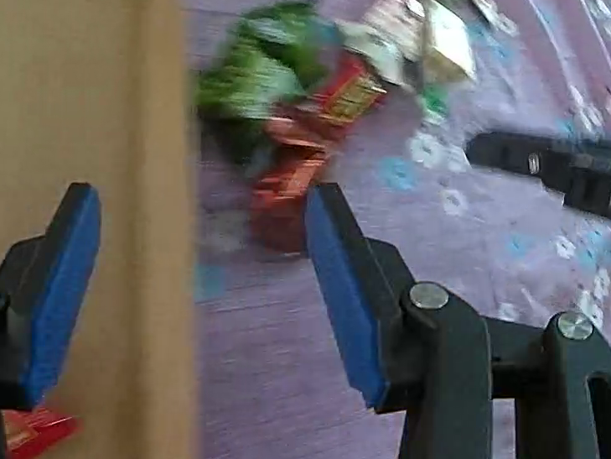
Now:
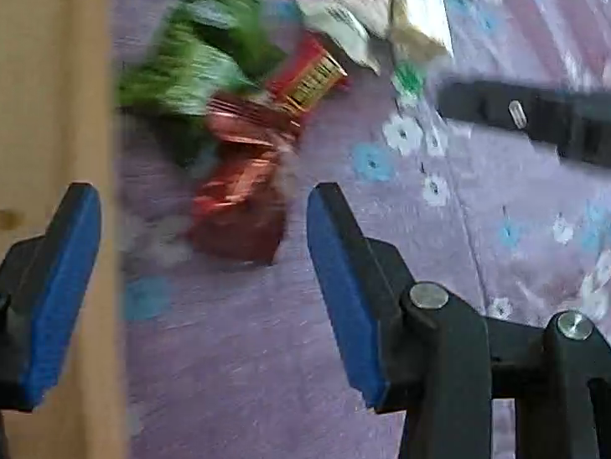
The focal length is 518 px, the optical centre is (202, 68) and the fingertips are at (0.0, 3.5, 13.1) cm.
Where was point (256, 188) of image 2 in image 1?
[308, 185]
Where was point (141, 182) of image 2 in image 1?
[203, 178]
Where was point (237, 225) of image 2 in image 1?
[291, 218]
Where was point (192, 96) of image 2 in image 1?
[254, 102]
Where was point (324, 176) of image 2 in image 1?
[345, 180]
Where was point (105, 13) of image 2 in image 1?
[177, 24]
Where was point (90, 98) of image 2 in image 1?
[162, 102]
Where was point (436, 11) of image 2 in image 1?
[459, 40]
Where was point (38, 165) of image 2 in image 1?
[108, 162]
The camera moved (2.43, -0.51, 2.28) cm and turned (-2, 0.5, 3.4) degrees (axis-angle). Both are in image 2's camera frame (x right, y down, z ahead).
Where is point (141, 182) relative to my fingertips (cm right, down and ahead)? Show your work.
In image 1: (203, 178)
Lens distortion: small
Corrected for the turn = (203, 178) rotated by (2, -0.5, -3.4) degrees = (204, 159)
Shift in x = 204 − 141 = 63 px
Pixels from centre = 204 − 202 = 2 px
Depth = (focal length × move right − pixels from centre × move ahead) ÷ shift = (518 × 2.43 − 2 × 2.28) ÷ 63 = (1258.74 − 4.56) ÷ 63 = 1254.18 ÷ 63 = 19.9 cm
Right of the camera = (x − centre x) × depth ÷ focal length = (141 − 202) × 19.9 ÷ 518 = -2.3 cm
Down from the camera = (y − centre y) × depth ÷ focal length = (182 − 68) × 19.9 ÷ 518 = 4.4 cm
From the fingertips = (right, down, depth) − fingertips = (-2.3, 4.4, 19.9) − (0.0, 3.5, 13.1) = (-2.3, 0.9, 6.8) cm
Is that point where the fingertips would close? no
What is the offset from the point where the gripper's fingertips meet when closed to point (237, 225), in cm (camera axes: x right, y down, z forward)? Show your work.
In image 1: (291, 218)
Lens distortion: small
Corrected for the turn = (291, 218) rotated by (2, -0.5, -3.4) degrees = (294, 193)
Shift in x = 294 − 237 = 57 px
Pixels from centre = 294 − 202 = 92 px
Depth = (focal length × move right − pixels from centre × move ahead) ÷ shift = (518 × 2.43 − 92 × 2.28) ÷ 57 = (1258.74 − 209.76) ÷ 57 = 1048.98 ÷ 57 = 18.4 cm
Right of the camera ≈ 1.3 cm
Down from the camera ≈ 5.8 cm
From the fingertips = (right, down, depth) − fingertips = (1.3, 5.8, 18.4) − (0.0, 3.5, 13.1) = (1.3, 2.3, 5.3) cm
Is that point where the fingertips would close? no
